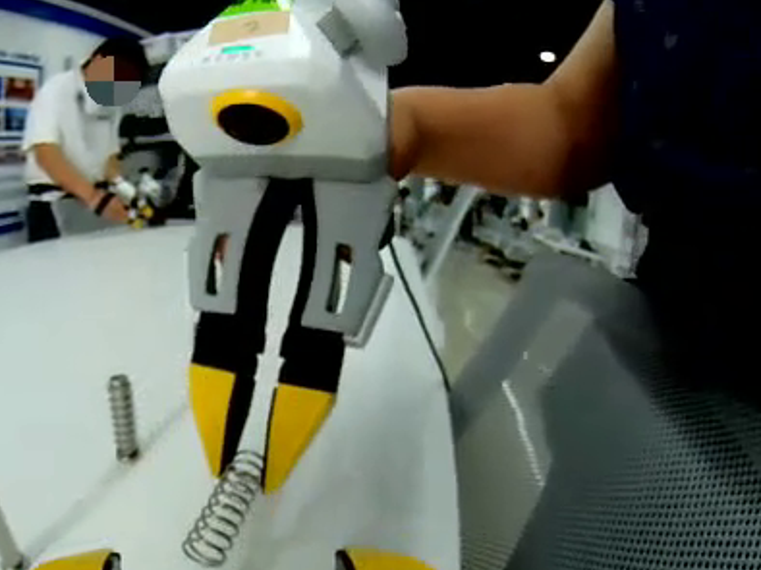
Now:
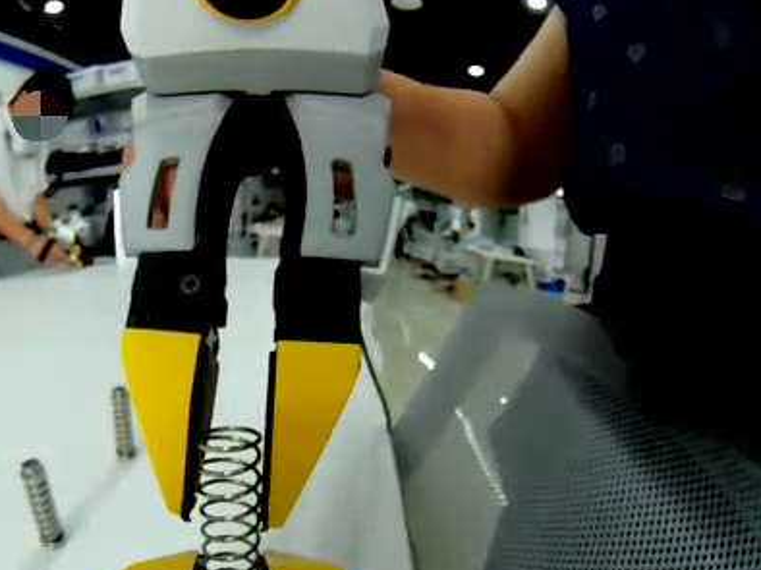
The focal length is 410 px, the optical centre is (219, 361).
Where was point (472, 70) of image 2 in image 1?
[543, 56]
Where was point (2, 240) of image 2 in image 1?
[71, 198]
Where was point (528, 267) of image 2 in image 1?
[594, 262]
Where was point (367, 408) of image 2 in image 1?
[425, 372]
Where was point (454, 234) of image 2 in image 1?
[523, 222]
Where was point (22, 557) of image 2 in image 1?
[97, 469]
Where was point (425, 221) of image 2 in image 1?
[495, 205]
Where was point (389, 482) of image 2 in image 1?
[439, 437]
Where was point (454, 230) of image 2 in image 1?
[523, 218]
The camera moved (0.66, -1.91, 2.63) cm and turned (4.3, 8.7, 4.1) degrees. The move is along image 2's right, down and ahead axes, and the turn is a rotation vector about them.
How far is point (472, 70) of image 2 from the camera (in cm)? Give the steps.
Match in image 1: (543, 56)
Lens distortion: too large to triangulate
Depth by eye ≈ 302.8 cm
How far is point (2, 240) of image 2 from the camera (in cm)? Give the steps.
Match in image 1: (71, 198)
Lens distortion: too large to triangulate
Depth by eye ≈ 130.9 cm
